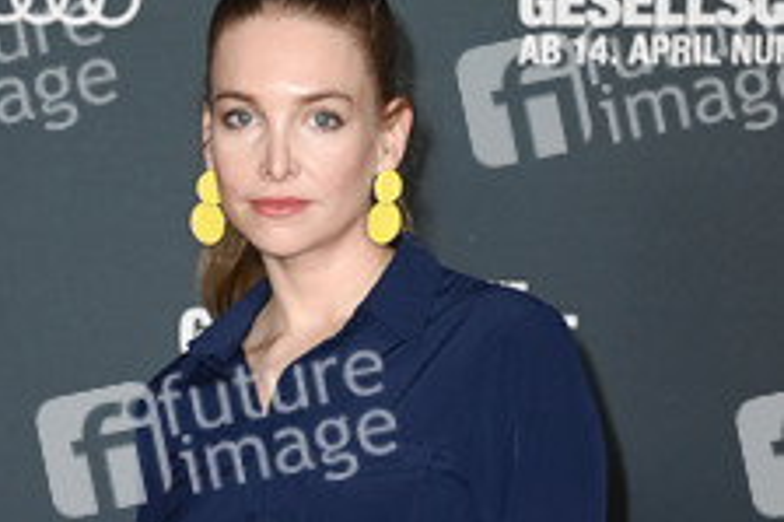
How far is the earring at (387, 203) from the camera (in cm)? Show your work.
Opposite edges: (385, 169), (385, 246)
Actual span ~ 5.9 cm
Apparent span = 246 - 169 = 77 px
Focal length ~ 5270 px
Distance = focal length * actual span / apparent span = 5270 * 5.9 / 77 = 403.8 cm
